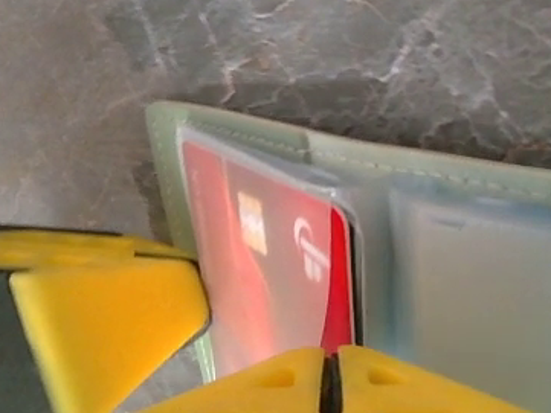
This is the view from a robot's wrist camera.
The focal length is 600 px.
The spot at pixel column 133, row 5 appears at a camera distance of 0.140 m.
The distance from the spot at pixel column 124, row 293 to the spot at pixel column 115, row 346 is 0.011 m.
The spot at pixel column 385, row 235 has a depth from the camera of 0.100 m.
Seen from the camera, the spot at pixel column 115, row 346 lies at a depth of 0.130 m.
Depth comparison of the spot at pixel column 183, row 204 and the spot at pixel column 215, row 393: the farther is the spot at pixel column 183, row 204.
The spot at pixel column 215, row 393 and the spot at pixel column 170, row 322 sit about 0.063 m from each other.
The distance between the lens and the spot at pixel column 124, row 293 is 0.131 m.
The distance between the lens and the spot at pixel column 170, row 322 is 0.138 m.
